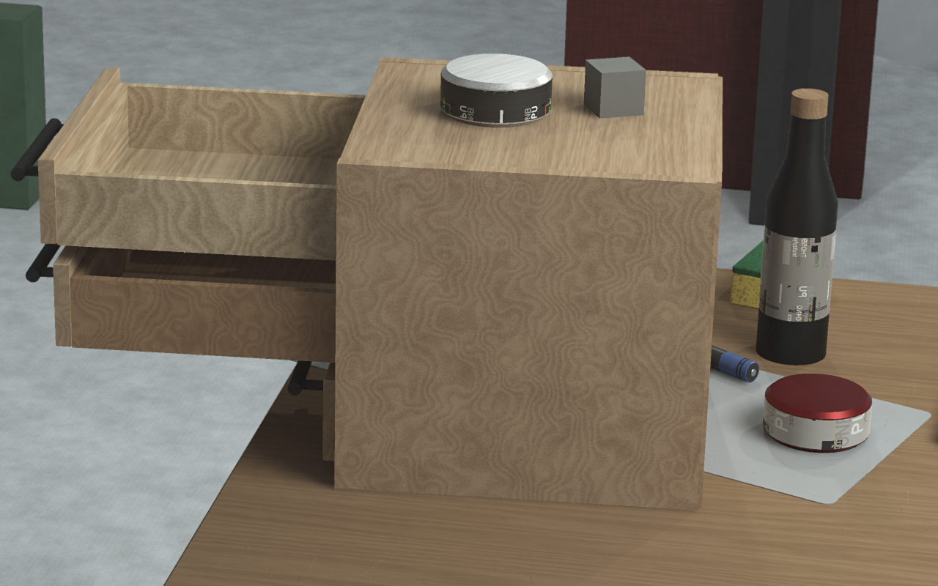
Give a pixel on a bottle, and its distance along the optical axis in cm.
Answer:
(799, 242), 225.9 cm

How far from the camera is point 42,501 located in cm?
374.8

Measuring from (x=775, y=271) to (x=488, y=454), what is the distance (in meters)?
0.37

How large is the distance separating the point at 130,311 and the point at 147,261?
0.18 metres

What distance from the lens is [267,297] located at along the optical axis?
2.02 metres

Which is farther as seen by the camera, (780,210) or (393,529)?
(780,210)

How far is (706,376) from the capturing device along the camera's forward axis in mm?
2000

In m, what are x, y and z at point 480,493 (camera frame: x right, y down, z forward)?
(0.009, 0.151, 2.044)

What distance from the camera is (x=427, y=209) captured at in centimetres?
196.5

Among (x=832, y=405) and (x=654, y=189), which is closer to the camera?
(x=654, y=189)

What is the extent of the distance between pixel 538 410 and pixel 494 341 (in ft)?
0.21

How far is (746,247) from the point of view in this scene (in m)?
4.75

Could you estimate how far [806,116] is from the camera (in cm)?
223.4

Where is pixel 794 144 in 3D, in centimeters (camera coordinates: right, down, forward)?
(26.9, -12.3, 224.8)

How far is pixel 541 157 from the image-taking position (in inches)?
78.13

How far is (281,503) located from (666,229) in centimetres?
35.6

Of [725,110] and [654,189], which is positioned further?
[725,110]

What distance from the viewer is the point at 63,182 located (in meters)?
2.00
